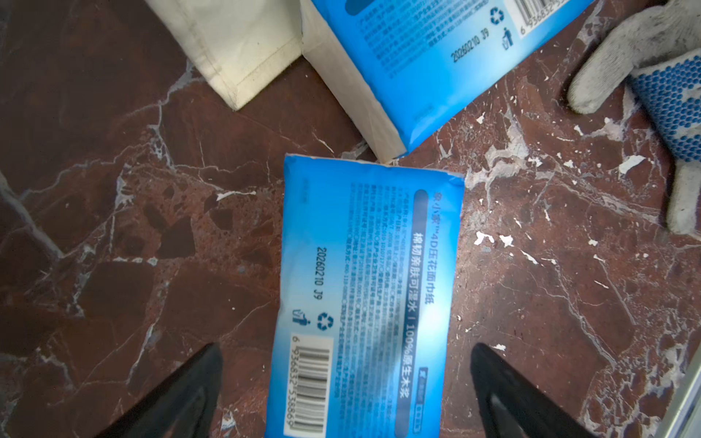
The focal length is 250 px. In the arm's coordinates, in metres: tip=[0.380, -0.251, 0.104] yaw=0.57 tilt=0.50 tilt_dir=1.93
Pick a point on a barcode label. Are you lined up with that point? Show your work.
Barcode label: pixel (310, 349)
Where the gripper would land: (344, 331)
Gap right in the picture ~ -0.016 m
Gap up in the picture ~ -0.008 m
Picture right, in the arm's axes = (cos(yaw), sin(yaw)) = (cos(0.57), sin(0.57)) = (0.842, 0.540)
Picture up, in the arm's axes = (-sin(yaw), cos(yaw)) = (-0.540, 0.842)
Move = gap right * picture right + gap up * picture up = -0.016 * (0.842, 0.540) + (-0.008) * (-0.540, 0.842) = (-0.009, -0.015) m
Target = tip + move = (0.380, -0.251) + (-0.009, -0.015) = (0.371, -0.266) m
Distance to move = sqrt((-0.009)**2 + (-0.015)**2) = 0.017 m
Lined up (within 0.02 m)? 0.017 < 0.02, so yes
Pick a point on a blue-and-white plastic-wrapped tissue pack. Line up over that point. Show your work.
Blue-and-white plastic-wrapped tissue pack: pixel (371, 219)
Where the gripper would land: (344, 331)
Gap right in the picture ~ 0.013 m
Gap up in the picture ~ 0.050 m
Picture right, in the arm's axes = (cos(yaw), sin(yaw)) = (cos(0.57), sin(0.57)) = (0.842, 0.540)
Picture up, in the arm's axes = (-sin(yaw), cos(yaw)) = (-0.540, 0.842)
Move = gap right * picture right + gap up * picture up = 0.013 * (0.842, 0.540) + 0.050 * (-0.540, 0.842) = (-0.016, 0.049) m
Target = tip + move = (0.380, -0.251) + (-0.016, 0.049) = (0.364, -0.202) m
Distance to move = sqrt((-0.016)**2 + 0.049**2) = 0.052 m
Lined up before moving (within 0.02 m)? 0.052 >= 0.02, so no
